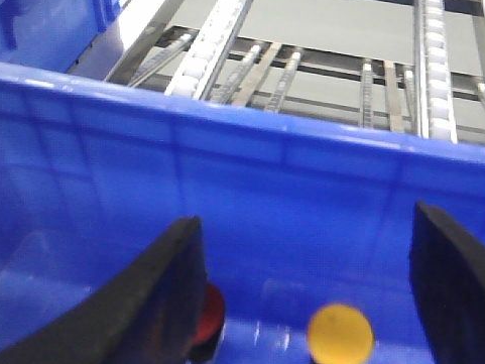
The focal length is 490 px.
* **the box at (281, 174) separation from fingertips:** 19.3 cm
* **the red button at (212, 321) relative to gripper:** left 5.2 cm, then down 14.1 cm, then forward 12.8 cm
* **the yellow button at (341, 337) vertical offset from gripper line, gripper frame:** down 14.8 cm
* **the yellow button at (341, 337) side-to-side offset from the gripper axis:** right 2.2 cm
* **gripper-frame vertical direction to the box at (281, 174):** down
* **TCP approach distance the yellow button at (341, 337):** 12.2 cm
